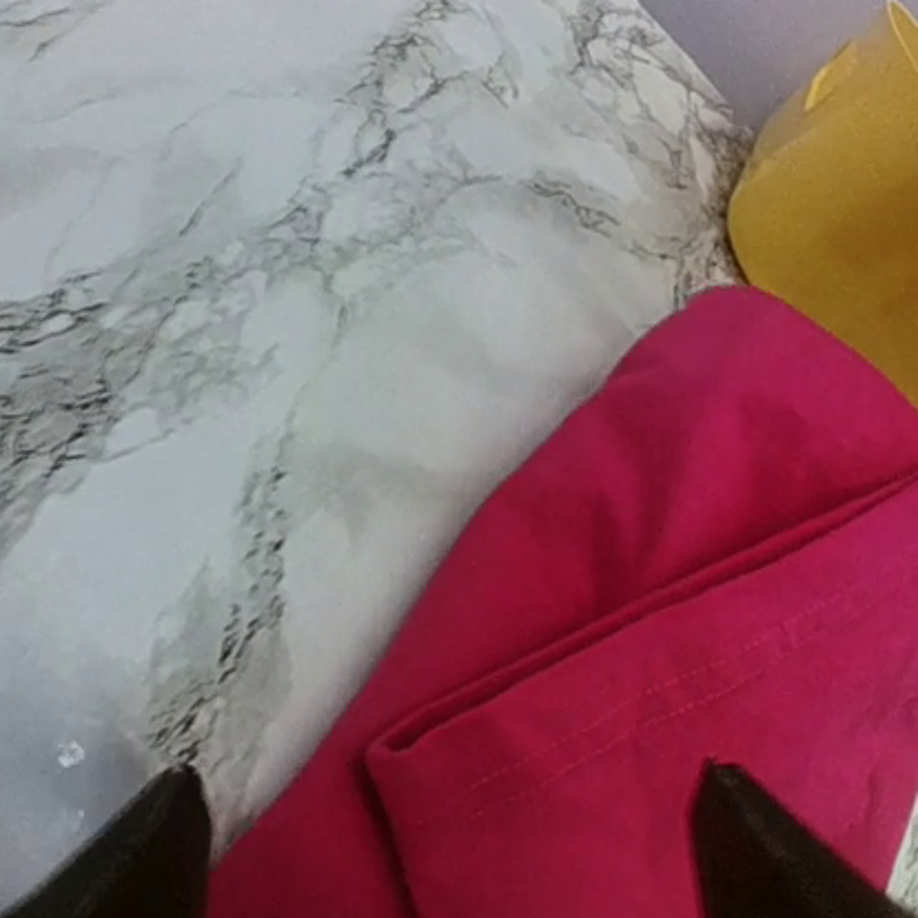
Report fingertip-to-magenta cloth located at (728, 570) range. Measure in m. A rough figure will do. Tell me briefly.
Roughly 0.08 m.
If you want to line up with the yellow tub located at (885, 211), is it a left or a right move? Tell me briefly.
Right, judging by the image.
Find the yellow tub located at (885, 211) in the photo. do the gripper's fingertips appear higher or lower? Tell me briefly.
The gripper's fingertips are lower in the photo.
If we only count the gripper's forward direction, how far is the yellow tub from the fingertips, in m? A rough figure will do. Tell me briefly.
It's 0.19 m.
